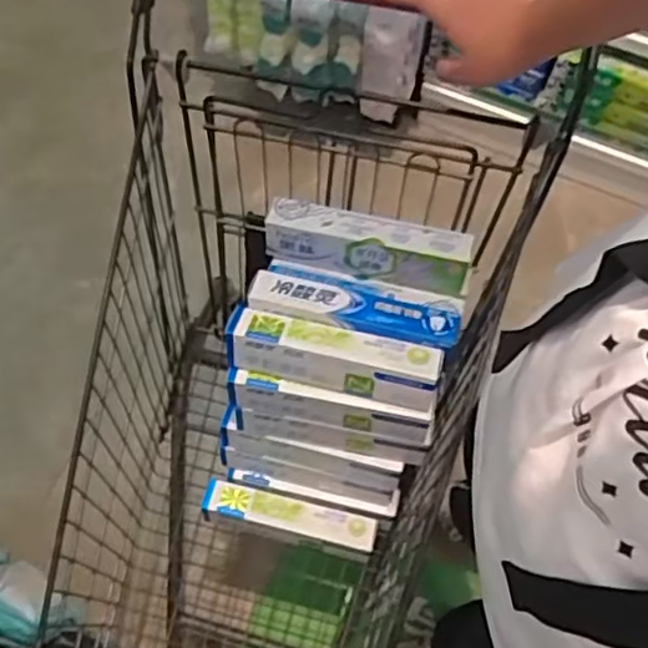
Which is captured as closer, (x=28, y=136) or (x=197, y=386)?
(x=197, y=386)

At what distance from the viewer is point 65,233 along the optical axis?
1601 mm

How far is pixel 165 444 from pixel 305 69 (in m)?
0.81

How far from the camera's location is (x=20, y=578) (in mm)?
880

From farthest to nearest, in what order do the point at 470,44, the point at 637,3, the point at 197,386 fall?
the point at 197,386, the point at 470,44, the point at 637,3

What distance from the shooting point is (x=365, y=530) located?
918 mm

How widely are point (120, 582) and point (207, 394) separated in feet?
0.96

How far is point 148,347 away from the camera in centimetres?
88.8

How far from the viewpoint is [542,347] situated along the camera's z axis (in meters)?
0.44

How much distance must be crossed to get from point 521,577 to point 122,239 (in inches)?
20.05

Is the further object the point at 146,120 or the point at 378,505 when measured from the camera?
the point at 378,505

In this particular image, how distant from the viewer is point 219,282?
1.39 m

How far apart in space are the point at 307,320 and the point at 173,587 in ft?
1.38

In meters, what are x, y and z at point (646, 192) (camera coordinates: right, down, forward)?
(0.666, -0.270, 1.586)

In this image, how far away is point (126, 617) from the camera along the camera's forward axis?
0.92 metres

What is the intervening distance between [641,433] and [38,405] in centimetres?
139.0

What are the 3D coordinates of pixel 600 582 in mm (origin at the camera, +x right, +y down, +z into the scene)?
(138, 130, 369)

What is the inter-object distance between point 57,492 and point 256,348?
2.623 ft

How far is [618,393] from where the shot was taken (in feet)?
1.18

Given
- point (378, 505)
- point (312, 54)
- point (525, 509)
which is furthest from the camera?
point (312, 54)

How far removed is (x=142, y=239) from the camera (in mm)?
834

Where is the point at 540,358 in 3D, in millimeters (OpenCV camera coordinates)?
(126, 21, 436)

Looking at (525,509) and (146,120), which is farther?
(146,120)
